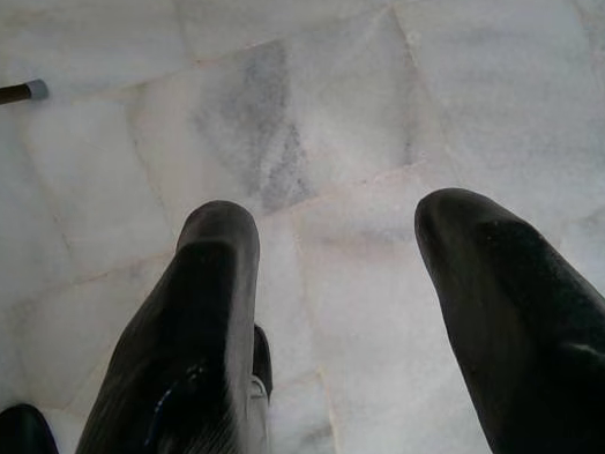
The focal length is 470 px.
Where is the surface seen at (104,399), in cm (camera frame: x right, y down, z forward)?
(-2.7, 2.3, 6.2)

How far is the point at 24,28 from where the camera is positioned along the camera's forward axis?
27.03 inches

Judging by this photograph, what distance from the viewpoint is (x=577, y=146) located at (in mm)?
707

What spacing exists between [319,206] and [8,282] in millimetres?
447

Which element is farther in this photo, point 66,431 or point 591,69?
point 591,69

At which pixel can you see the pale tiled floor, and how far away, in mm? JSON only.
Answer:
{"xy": [327, 96], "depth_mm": 692}

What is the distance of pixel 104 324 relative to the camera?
638 millimetres

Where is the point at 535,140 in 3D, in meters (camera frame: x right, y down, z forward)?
(0.348, -0.130, 0.703)

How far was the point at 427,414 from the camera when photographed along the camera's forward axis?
642 millimetres

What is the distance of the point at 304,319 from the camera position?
64.9cm

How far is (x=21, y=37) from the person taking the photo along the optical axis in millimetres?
684

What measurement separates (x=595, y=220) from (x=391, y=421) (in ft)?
1.37

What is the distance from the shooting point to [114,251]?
2.133 feet

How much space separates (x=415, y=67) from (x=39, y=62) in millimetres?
558

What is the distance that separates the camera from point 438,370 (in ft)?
2.13

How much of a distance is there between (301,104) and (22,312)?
1.610ft
